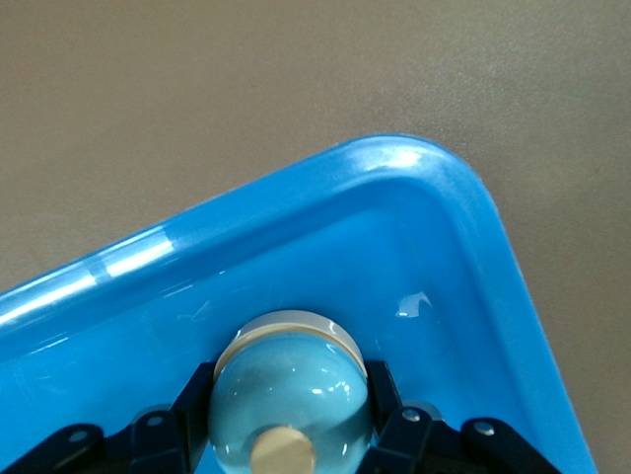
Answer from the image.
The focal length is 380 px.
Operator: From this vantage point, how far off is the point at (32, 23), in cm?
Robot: approximately 14.8 centimeters
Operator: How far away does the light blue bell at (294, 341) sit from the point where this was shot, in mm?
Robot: approximately 128 millimeters
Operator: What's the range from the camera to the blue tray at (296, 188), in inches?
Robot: approximately 4.6 inches
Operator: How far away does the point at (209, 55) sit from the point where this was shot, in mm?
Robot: approximately 147 millimeters
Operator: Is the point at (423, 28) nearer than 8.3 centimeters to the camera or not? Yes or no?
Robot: no
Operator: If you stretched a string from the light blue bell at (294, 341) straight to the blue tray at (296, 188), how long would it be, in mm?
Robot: approximately 51 millimeters
